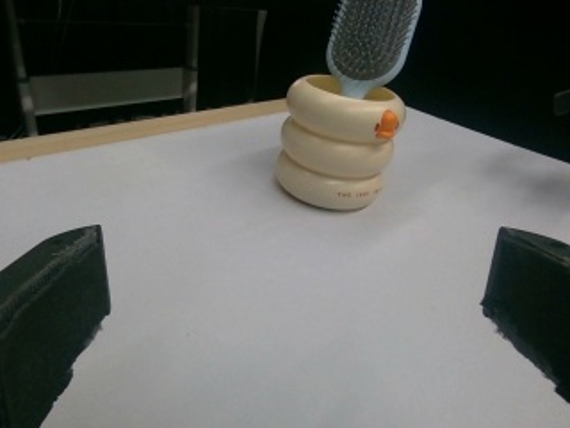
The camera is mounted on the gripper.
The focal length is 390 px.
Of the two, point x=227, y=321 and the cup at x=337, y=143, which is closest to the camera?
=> point x=227, y=321
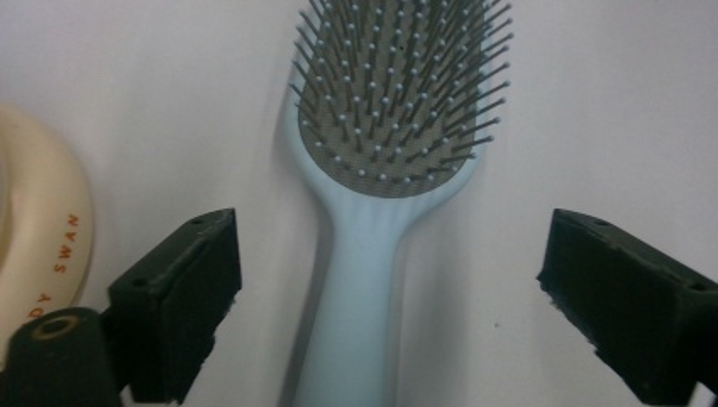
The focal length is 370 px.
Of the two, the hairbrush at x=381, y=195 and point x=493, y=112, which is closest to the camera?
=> hairbrush at x=381, y=195
